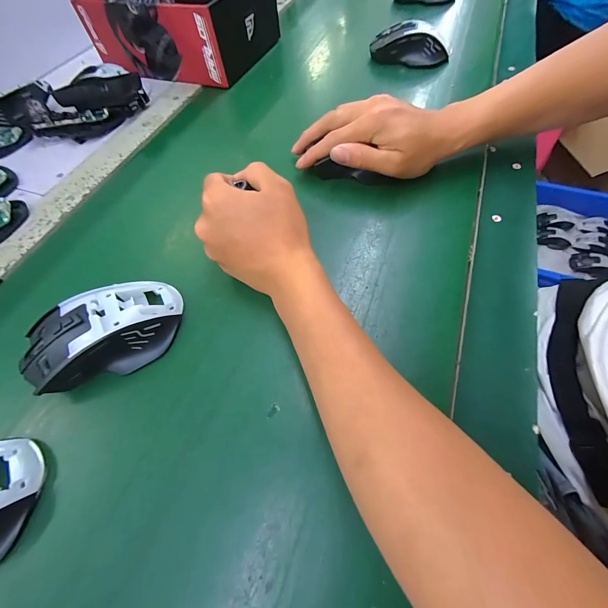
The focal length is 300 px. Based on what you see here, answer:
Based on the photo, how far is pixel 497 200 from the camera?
0.291 meters

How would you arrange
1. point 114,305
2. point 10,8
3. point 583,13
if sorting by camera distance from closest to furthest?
1. point 114,305
2. point 10,8
3. point 583,13

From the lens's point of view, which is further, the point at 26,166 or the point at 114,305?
the point at 26,166

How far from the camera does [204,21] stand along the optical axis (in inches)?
14.79

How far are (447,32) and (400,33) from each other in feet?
2.412

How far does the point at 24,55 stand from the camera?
2.670 feet

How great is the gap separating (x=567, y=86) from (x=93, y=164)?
507 millimetres

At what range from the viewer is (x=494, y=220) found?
0.280m

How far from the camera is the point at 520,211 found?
0.280 metres

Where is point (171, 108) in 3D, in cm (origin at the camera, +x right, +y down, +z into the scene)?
(-18.6, -27.6, 41.9)

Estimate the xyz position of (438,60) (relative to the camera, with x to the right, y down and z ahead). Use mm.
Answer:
(196, -353, 433)

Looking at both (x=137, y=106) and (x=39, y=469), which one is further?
(x=137, y=106)

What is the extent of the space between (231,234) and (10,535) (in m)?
0.221

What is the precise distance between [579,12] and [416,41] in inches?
32.75

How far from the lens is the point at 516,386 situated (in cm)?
21.4

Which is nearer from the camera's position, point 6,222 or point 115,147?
point 6,222

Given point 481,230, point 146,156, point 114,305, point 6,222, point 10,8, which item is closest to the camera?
point 114,305

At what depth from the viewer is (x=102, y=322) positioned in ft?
0.695

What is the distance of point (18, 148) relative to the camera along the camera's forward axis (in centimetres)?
39.4

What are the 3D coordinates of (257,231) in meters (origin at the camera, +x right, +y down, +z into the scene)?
(-0.033, -0.051, 0.209)

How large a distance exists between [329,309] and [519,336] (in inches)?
6.49

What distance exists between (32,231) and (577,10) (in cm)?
135.5

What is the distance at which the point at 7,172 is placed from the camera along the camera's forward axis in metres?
0.360
